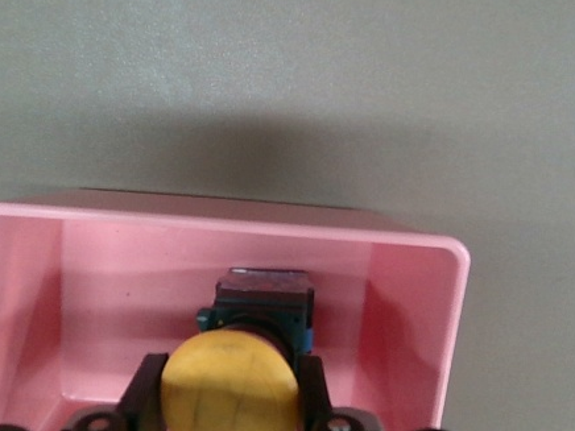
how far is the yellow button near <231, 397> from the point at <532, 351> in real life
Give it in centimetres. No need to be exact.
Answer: 16 centimetres
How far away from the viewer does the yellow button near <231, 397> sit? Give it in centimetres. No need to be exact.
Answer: 13 centimetres
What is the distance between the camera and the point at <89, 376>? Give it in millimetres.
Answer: 216 millimetres
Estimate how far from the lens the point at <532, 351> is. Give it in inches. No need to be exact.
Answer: 9 inches
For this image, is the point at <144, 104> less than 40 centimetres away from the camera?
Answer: yes
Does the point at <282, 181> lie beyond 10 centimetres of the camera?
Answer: yes
